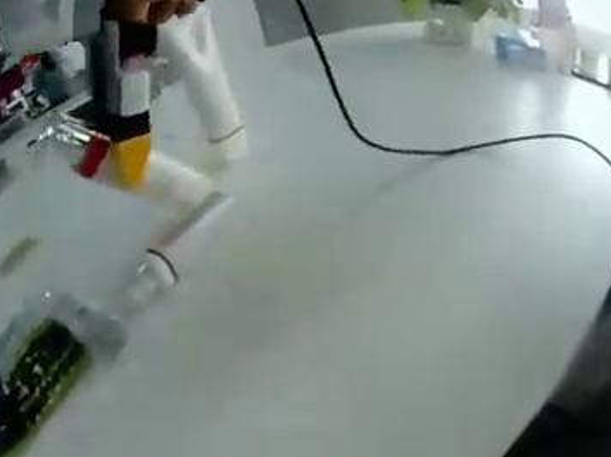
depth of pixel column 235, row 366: 19.5cm
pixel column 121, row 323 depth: 24.2cm
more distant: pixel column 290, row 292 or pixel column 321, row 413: Pixel column 290, row 292
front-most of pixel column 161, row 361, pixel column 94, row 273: Pixel column 161, row 361
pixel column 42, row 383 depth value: 20.5cm
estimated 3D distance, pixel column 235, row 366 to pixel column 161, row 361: 5.3cm
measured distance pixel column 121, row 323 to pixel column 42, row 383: 8.2cm
